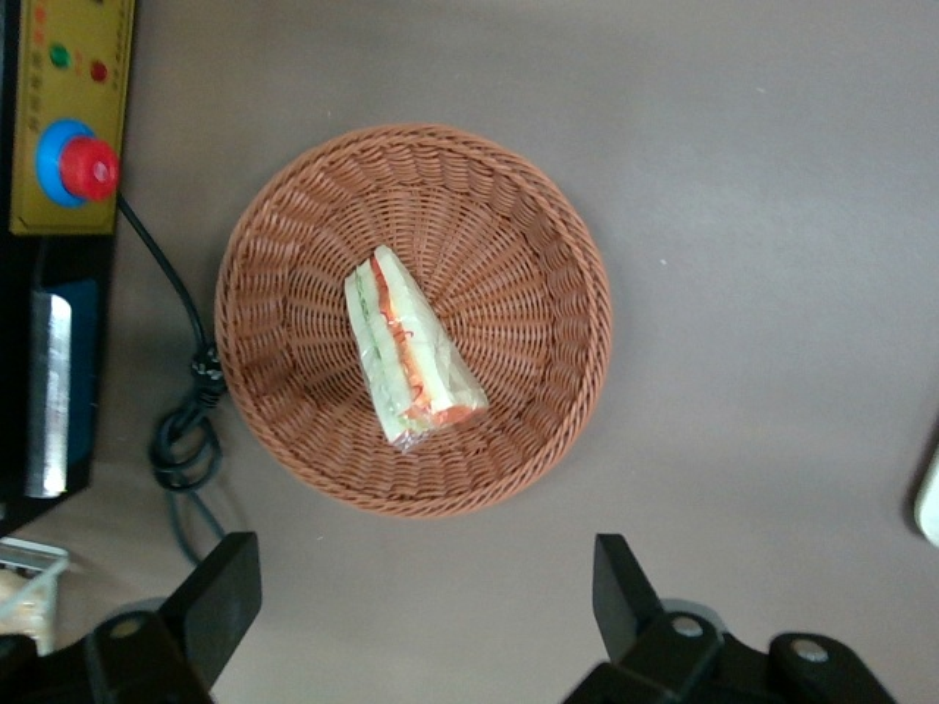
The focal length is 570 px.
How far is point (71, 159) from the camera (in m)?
0.370
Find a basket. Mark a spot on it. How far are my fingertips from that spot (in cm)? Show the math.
Where the fingertips would meet: at (431, 541), depth ≈ 16.3 cm
Basket: at (543, 220), depth ≈ 40.1 cm
Forward = object depth − fingertip depth = 40.1 − 16.3 = 23.8 cm
Right of the fingertips ≈ 6.2 cm
Down from the fingertips ≈ -15.0 cm
Distance = √(forward² + right² + down²) = √(23.8² + 6.2² + (-15.0)²) = 28.8 cm
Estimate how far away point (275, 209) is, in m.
0.404
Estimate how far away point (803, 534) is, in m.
0.494
